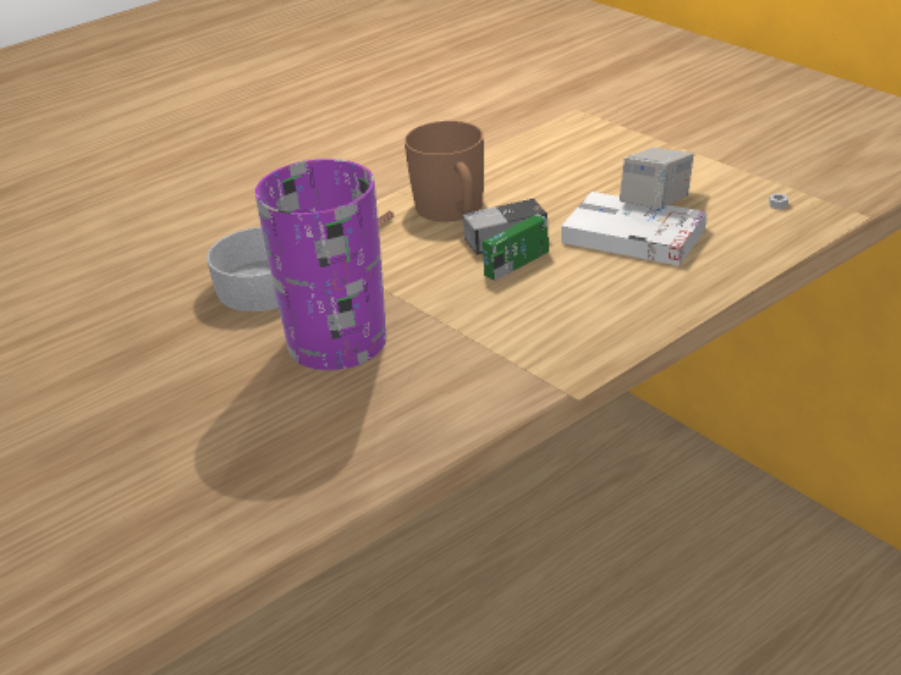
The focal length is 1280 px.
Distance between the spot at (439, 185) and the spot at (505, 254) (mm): 119
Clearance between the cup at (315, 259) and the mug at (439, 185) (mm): 158
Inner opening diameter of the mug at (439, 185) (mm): 72
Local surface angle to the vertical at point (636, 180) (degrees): 18
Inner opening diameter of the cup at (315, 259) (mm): 88
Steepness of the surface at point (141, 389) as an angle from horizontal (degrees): 0
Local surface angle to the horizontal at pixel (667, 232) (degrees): 0
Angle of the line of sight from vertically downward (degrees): 56
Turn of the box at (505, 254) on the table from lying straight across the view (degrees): 41
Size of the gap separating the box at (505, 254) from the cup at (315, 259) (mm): 111
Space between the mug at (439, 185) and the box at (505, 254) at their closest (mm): 63
